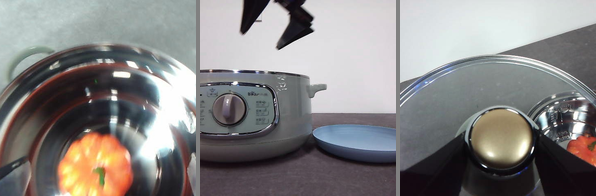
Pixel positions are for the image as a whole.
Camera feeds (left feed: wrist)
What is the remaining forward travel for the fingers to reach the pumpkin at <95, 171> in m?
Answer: 0.07 m
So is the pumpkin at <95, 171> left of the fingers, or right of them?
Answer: left
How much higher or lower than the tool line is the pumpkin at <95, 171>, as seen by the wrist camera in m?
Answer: 0.06 m down
